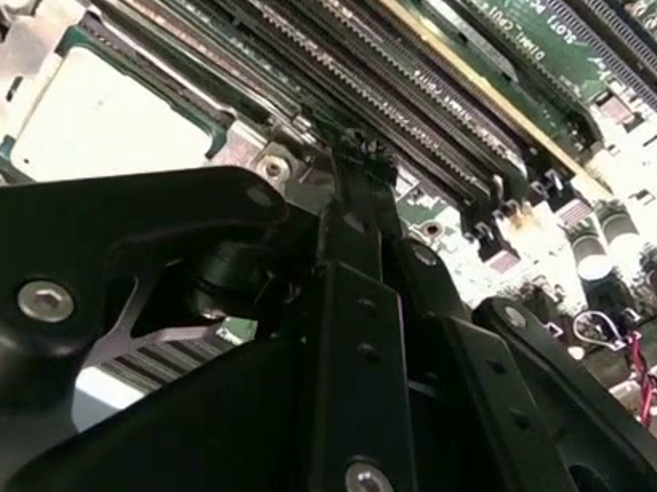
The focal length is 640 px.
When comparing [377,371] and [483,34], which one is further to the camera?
[483,34]

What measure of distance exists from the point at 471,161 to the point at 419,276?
4.3 centimetres

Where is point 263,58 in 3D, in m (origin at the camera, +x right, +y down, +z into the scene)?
(-0.015, -0.042, 0.139)

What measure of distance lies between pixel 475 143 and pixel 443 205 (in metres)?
0.022

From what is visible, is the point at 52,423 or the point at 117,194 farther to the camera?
the point at 117,194

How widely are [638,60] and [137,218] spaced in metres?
0.101

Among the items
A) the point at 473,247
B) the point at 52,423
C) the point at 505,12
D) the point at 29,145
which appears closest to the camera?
the point at 52,423

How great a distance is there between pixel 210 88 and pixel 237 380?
0.085 meters

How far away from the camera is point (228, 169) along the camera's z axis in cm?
11.6

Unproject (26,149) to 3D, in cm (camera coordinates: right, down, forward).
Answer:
(-7.5, -2.4, 15.4)

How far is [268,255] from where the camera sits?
113 millimetres

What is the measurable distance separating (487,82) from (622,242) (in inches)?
2.17

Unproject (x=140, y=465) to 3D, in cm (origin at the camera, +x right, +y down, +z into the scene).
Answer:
(-1.9, 2.2, 6.3)

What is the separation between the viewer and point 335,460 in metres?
0.066

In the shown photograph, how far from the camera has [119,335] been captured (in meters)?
0.095

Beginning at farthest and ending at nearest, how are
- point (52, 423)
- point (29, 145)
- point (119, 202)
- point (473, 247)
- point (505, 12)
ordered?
point (473, 247) → point (29, 145) → point (505, 12) → point (119, 202) → point (52, 423)

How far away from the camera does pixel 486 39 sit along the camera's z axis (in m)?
0.133

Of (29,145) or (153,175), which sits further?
(29,145)

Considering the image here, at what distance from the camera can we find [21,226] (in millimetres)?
78

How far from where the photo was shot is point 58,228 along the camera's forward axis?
81 millimetres

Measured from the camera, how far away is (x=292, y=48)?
0.450 feet

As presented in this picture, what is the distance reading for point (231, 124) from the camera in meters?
0.147

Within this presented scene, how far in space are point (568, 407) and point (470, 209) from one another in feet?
0.207
